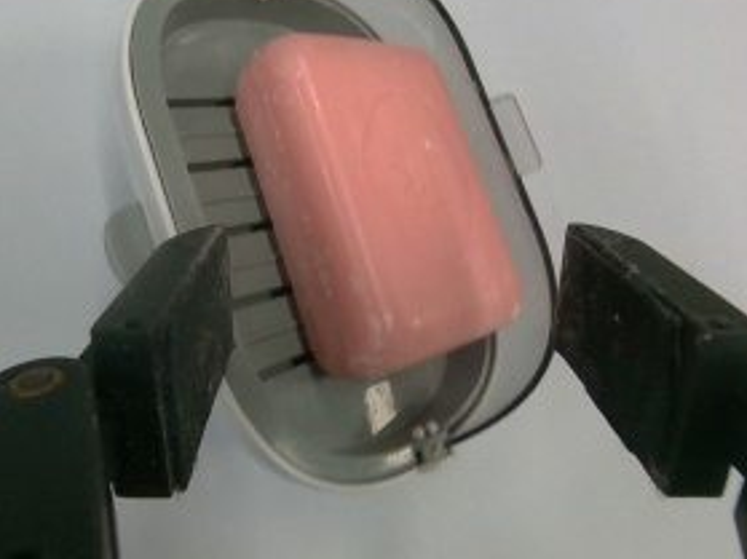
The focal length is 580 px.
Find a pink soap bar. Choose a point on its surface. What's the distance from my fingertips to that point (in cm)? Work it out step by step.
Where the fingertips would meet: at (395, 271), depth ≈ 11.2 cm
Pink soap bar: at (402, 279), depth ≈ 12.3 cm
Forward = object depth - fingertip depth = 12.3 - 11.2 = 1.1 cm
Right of the fingertips ≈ 0.2 cm
Down from the fingertips ≈ 0.2 cm
Straight-line distance = √(forward² + right² + down²) = √(1.1² + 0.2² + 0.2²) = 1.1 cm
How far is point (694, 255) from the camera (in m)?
0.204
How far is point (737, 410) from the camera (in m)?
0.067
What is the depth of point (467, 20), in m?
0.211
